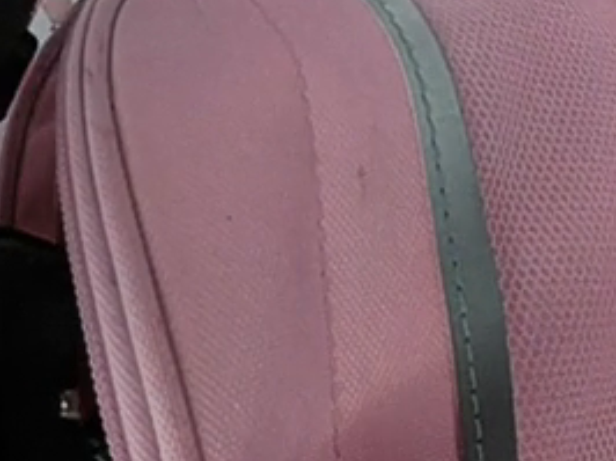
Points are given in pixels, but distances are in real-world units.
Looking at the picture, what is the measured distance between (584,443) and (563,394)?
0.044ft

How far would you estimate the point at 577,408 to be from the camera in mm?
171

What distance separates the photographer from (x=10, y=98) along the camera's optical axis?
13.7 centimetres

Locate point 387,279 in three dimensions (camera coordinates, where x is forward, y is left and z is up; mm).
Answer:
(154, -15, -9)

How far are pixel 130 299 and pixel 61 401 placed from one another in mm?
40

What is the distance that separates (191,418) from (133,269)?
21 millimetres

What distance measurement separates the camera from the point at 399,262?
0.512 ft

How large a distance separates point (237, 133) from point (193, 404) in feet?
0.179

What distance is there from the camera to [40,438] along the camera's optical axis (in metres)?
0.126

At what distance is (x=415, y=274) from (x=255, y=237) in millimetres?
41

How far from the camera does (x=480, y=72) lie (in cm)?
17.6

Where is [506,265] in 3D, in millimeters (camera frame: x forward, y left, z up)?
(168, -42, -8)

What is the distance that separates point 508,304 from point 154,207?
0.285 feet

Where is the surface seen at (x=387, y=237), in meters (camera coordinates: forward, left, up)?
(0.156, -0.016, -0.001)

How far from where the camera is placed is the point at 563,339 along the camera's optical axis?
0.563 ft

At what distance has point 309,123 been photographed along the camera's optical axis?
15.2 centimetres

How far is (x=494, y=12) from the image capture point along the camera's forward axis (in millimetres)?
182

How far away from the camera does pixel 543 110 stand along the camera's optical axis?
0.179 metres
